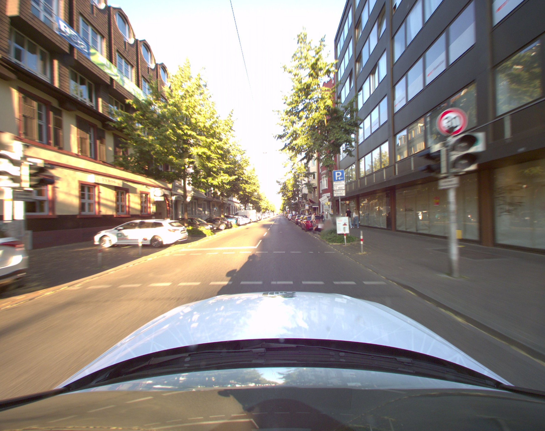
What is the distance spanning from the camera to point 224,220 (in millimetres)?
23142

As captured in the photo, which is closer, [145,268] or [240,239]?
[145,268]

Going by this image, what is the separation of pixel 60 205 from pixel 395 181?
18.6m

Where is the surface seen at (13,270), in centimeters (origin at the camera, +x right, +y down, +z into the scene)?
(-504, 107, 391)

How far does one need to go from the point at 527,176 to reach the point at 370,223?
11.1 meters

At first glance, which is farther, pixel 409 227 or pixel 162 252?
pixel 409 227

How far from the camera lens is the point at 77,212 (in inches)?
490

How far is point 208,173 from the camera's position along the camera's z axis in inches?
704

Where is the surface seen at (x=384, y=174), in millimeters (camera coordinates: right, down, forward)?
(6491, -2362, 12182)

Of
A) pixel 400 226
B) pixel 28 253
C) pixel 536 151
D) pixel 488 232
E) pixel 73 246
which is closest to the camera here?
pixel 28 253

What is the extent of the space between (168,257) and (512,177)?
40.5ft

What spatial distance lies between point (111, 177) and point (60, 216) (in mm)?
4427

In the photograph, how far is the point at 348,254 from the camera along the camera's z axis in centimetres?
783

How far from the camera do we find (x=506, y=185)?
267 inches

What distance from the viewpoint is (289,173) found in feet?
122

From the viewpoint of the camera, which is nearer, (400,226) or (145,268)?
(145,268)

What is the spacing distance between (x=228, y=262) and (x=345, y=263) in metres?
3.82

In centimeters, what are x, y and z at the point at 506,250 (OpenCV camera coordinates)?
(741, 115, 655)

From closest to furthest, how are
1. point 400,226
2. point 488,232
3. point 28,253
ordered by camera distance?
point 28,253 → point 488,232 → point 400,226

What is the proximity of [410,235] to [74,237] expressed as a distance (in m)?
19.5

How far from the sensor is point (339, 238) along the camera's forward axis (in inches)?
420

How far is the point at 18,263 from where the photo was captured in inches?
157

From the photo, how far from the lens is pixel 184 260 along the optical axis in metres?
7.28
